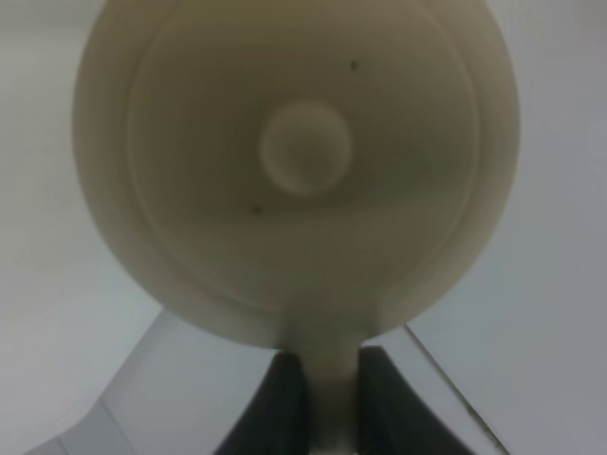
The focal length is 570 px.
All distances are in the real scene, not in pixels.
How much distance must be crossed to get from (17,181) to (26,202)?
1.6 cm

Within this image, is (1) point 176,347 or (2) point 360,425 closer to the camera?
(2) point 360,425

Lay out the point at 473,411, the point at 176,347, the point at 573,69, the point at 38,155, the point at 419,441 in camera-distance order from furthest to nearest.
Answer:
1. the point at 176,347
2. the point at 473,411
3. the point at 573,69
4. the point at 38,155
5. the point at 419,441

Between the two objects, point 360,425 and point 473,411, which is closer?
point 360,425

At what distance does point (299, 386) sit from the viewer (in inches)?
3.89

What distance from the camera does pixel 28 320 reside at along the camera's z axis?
0.328 m

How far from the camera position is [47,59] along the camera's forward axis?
0.624 feet

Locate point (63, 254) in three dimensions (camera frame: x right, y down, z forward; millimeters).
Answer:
(-122, 12, 295)

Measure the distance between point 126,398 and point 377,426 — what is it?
494 millimetres

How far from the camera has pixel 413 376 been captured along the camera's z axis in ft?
1.132

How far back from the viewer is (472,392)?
1.061ft

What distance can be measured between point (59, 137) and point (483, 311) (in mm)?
226

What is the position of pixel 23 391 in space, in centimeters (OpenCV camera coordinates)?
(-19.8, 11.4, 41.0)

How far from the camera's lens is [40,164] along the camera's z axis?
230 mm

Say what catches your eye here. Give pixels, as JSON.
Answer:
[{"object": "brown teapot", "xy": [303, 152]}]

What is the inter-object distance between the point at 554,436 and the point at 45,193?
0.911 feet

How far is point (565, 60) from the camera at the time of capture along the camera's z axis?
0.271 m

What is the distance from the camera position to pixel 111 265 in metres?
0.342
